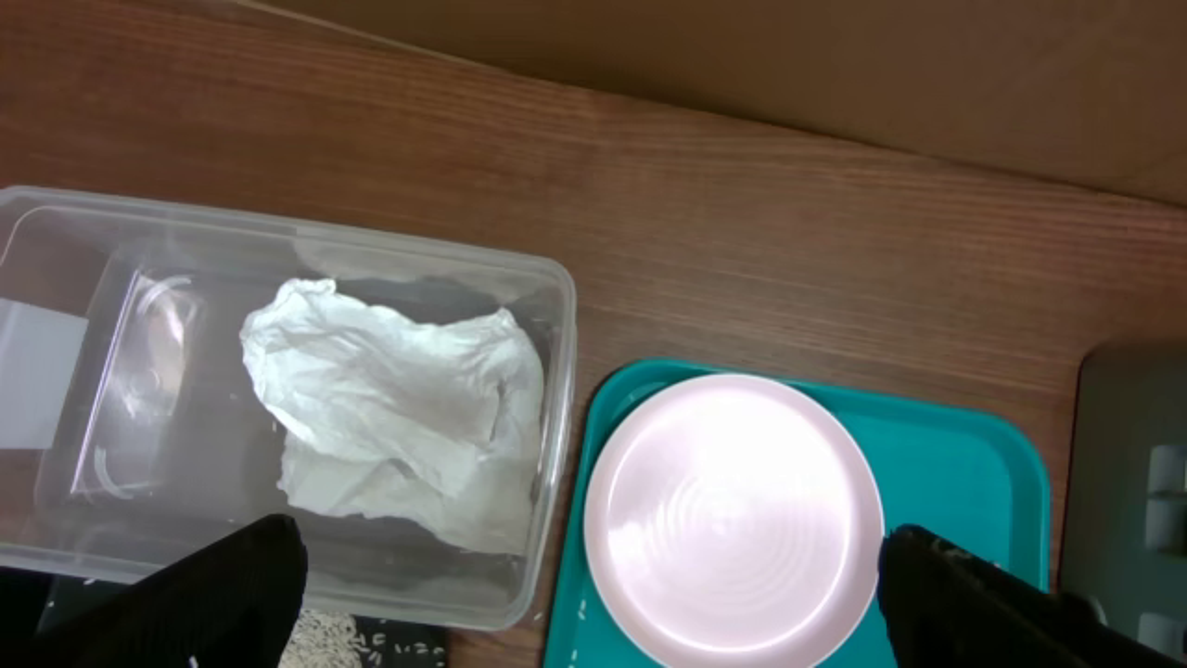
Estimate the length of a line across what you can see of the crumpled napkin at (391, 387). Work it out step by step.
Real size ≈ 13.0 cm
Edge pixels: (370, 517), (403, 316)
Size in pixels = √((403 - 370)² + (517 - 316)²) = 204 px
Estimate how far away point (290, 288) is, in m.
0.372
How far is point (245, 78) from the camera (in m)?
0.448
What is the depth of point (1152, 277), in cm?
43.7
